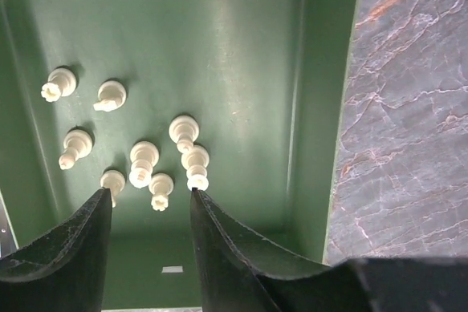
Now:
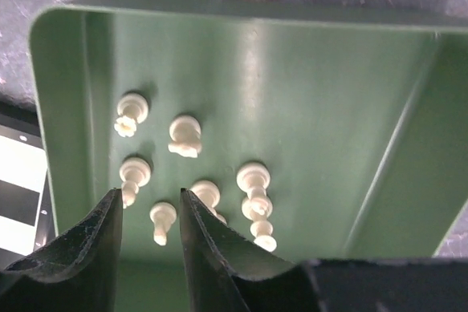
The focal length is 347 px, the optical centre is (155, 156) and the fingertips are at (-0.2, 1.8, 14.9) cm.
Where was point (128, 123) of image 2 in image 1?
[53, 89]
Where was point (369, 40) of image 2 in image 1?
out of view
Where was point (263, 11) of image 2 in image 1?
out of view
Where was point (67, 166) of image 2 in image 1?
[7, 143]
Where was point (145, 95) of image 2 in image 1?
[72, 69]
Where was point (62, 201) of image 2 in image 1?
[5, 178]
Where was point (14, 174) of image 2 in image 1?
out of view
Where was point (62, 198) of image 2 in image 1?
[4, 175]
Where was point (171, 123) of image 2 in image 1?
[98, 89]
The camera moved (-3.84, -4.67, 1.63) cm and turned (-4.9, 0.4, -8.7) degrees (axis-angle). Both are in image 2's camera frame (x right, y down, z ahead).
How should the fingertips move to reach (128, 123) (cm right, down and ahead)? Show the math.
Same point in image 1: (53, 89)
Lens distortion: small
Without the rotation = (53, 89) rotated by (4.9, -0.4, 8.7) degrees = (62, 42)
Disparity in y = 42 − 123 = -81 px
Pixels from centre = 42 − 156 = -114 px
Depth = (focal length × move down − pixels from centre × move ahead) / disparity = (347 × (-4.67) − (-114) × 1.63) / (-81) = (-1620.49 − (-185.82)) / (-81) = -1434.67 / (-81) = 17.7 cm
Right of the camera = (x − centre x) × depth / focal length = (128 − 155) × 17.7 / 347 = -1.4 cm
Down from the camera = (y − centre y) × depth / focal length = (123 − 156) × 17.7 / 347 = -1.7 cm
From the fingertips = (right, down, depth) − fingertips = (-1.4, -1.7, 17.7) − (-0.2, 1.8, 14.9) = (-1.2, -3.5, 2.8) cm
Between the fingers? no
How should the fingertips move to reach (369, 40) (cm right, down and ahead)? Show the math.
Same point in image 1: out of view, so can't triangulate
Estimated depth ≈ 16.8 cm
Right of the camera ≈ 10.5 cm
Down from the camera ≈ -5.7 cm
From the fingertips = (right, down, depth) − fingertips = (10.5, -5.7, 16.8) − (-0.2, 1.8, 14.9) = (10.7, -7.5, 1.9) cm
Between the fingers? no
